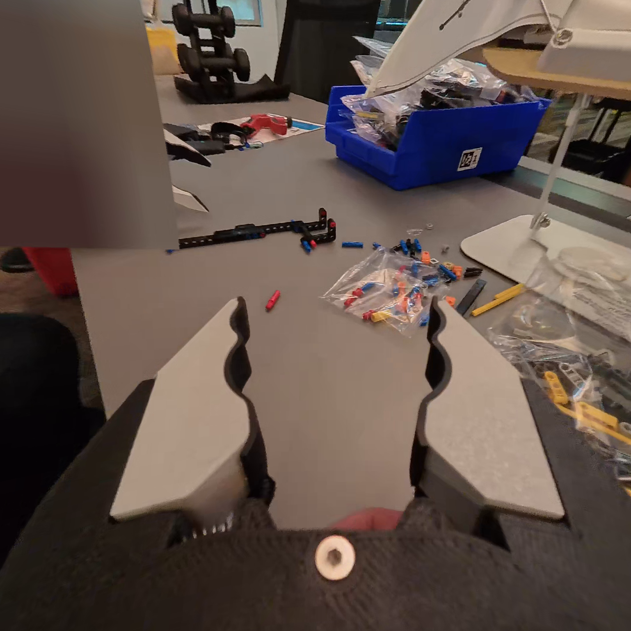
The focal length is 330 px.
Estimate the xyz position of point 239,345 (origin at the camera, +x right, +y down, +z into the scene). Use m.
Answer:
(-0.022, 0.010, 0.103)

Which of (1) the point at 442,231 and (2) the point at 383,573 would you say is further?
(1) the point at 442,231

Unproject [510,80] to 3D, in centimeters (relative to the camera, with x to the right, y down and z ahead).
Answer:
(16.7, -19.8, 27.7)

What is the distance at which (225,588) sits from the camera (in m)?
0.046

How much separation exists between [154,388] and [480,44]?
372 mm

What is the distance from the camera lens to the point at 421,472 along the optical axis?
0.241 ft

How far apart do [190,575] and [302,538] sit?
0.016 meters

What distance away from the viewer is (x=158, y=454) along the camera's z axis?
70mm

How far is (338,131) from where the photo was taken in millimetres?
550

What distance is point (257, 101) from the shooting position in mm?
1112

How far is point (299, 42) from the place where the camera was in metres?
1.265

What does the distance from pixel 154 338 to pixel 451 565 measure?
0.258 metres

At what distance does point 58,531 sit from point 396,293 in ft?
0.877

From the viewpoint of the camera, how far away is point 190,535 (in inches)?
2.46

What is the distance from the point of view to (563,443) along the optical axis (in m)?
0.067

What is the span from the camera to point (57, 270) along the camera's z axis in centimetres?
136.2

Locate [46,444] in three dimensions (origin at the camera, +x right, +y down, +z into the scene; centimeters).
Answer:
(-26.6, 13.0, 34.7)

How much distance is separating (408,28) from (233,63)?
30.34 inches
